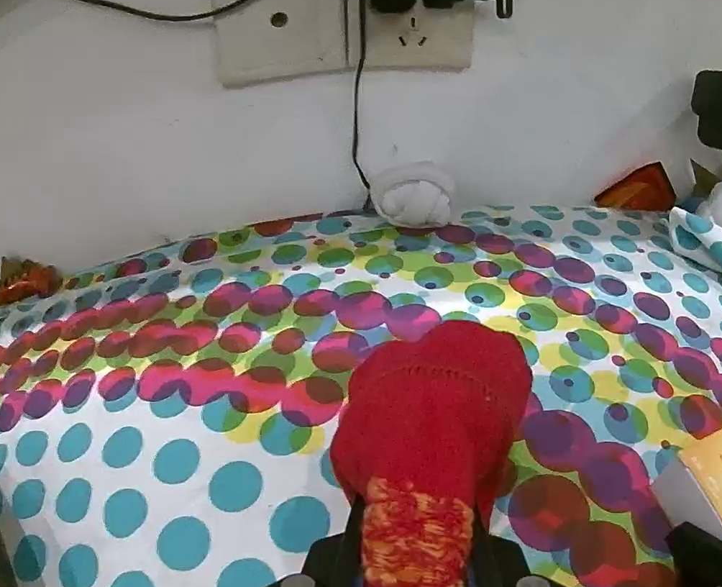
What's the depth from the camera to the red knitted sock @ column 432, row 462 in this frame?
90mm
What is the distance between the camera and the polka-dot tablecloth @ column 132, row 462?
180mm
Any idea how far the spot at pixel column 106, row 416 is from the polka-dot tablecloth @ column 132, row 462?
38mm
